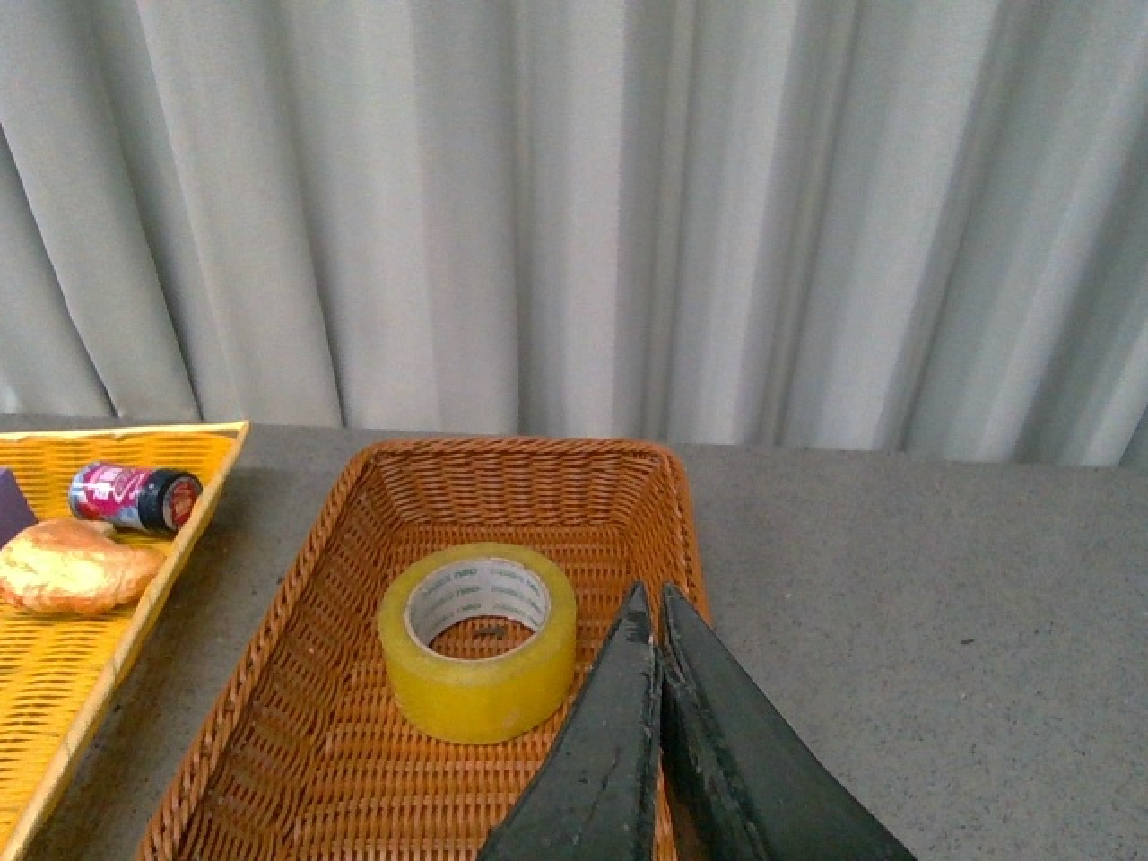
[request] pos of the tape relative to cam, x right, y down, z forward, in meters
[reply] (-0.045, 0.132, 0.360)
